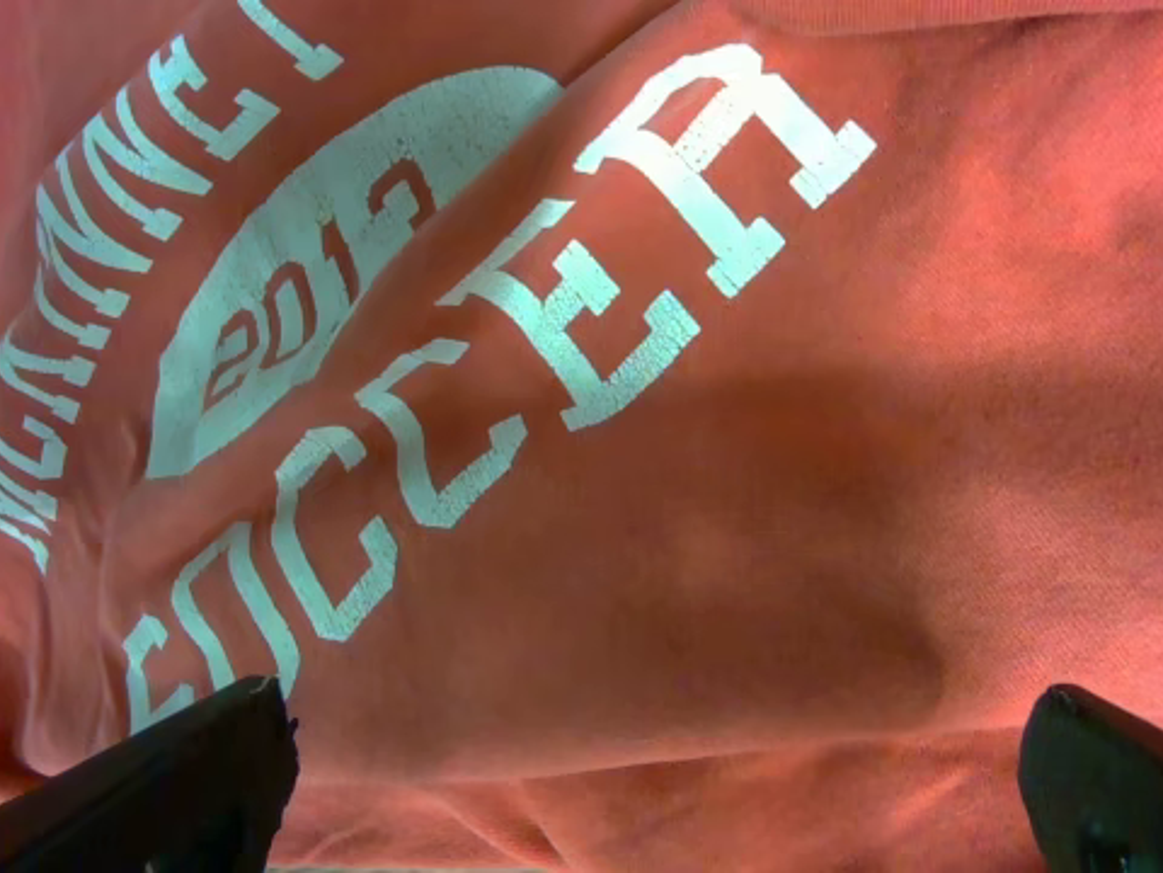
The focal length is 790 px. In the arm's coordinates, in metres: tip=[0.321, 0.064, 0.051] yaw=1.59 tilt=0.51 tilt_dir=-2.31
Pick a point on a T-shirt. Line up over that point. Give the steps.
T-shirt: at (677, 389)
Where the gripper would land: (760, 610)
Gap right in the picture ≈ -0.019 m
Gap up in the picture ≈ 0.038 m
Picture right, in the arm's axes = (cos(yaw), sin(yaw)) = (cos(1.59), sin(1.59)) = (-0.019, 1.000)
Picture up, in the arm's axes = (-sin(yaw), cos(yaw)) = (-1.000, -0.019)
Move = gap right × picture right + gap up × picture up = -0.019 × (-0.019, 1.000) + 0.038 × (-1.000, -0.019) = (-0.038, -0.020) m
Goal = tip + move = (0.321, 0.064) + (-0.038, -0.020) = (0.283, 0.044) m
Distance to move = √((-0.038)² + (-0.020)²) = 0.043 m
Lined up before moving (within 0.02 m)? 0.043 ≥ 0.02, so no
